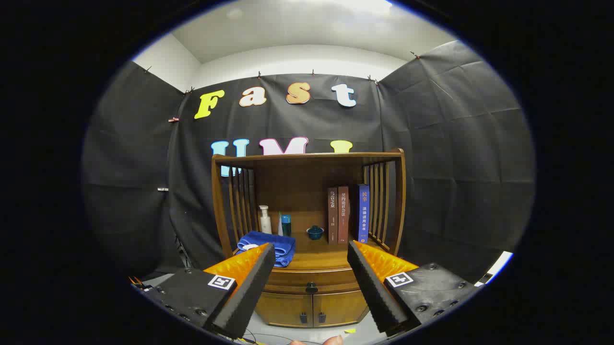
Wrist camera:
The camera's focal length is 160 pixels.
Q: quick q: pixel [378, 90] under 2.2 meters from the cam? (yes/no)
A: yes
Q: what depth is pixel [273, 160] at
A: Its depth is about 42.1 centimeters.
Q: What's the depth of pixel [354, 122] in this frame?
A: I'd estimate 112.9 centimeters.
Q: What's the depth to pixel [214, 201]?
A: That's 39.3 centimeters.
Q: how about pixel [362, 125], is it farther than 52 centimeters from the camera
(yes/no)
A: yes
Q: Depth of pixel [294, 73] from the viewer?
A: Pixel [294, 73] sits about 113.7 centimeters away.
